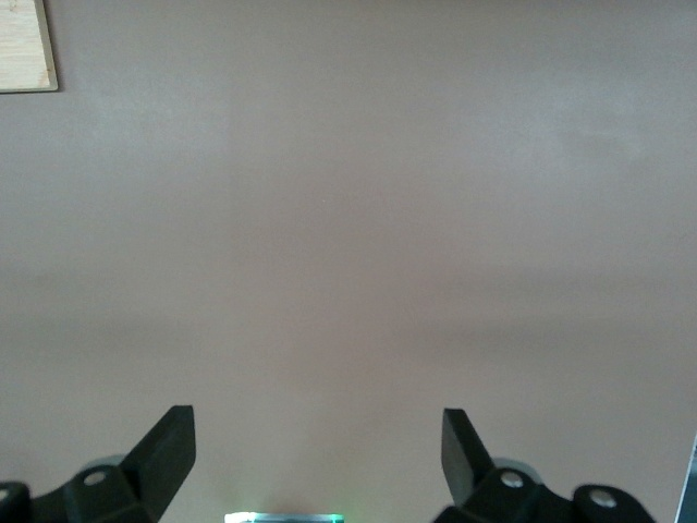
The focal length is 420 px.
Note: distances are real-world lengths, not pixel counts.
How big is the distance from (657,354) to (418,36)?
0.600 metres

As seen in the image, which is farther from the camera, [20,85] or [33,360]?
[33,360]

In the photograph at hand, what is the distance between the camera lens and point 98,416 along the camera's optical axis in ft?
2.131

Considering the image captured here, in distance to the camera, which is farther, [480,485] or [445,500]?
[445,500]

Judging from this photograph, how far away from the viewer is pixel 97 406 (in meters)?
0.646

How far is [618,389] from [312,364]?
48.9cm

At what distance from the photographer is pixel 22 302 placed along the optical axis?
0.606m

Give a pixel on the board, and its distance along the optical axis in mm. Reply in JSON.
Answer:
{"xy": [23, 45], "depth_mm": 526}

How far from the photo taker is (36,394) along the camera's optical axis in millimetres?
638

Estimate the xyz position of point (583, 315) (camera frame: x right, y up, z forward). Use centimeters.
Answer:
(35.3, -8.0, 63.8)

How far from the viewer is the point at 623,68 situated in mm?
560

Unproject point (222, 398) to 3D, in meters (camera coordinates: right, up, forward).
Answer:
(-0.199, -0.209, 0.649)

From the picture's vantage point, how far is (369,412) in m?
0.662

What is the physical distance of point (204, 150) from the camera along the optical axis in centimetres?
56.9

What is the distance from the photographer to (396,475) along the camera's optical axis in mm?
689

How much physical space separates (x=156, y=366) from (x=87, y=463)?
0.209 m

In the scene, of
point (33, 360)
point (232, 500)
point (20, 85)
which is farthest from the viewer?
point (232, 500)

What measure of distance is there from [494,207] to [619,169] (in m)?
0.183
